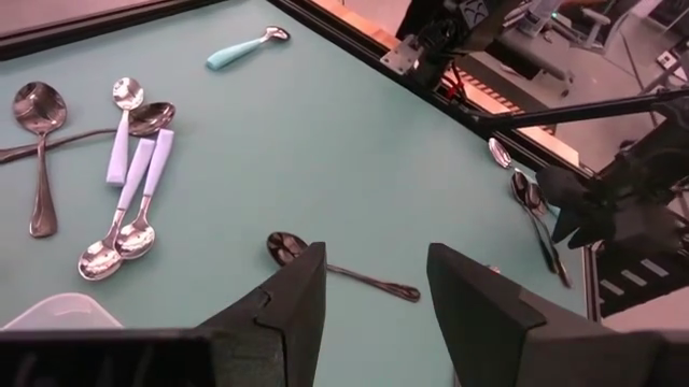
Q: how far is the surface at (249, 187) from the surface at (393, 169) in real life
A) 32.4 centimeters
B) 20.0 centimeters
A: B
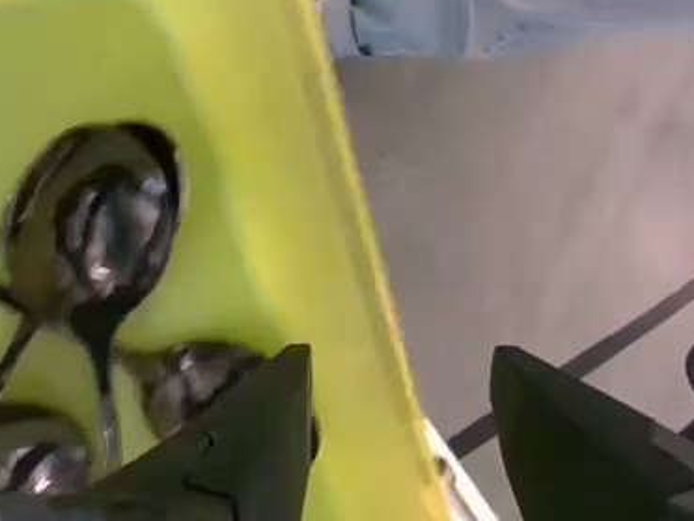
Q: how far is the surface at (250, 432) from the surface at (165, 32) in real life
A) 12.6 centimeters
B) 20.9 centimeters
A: A
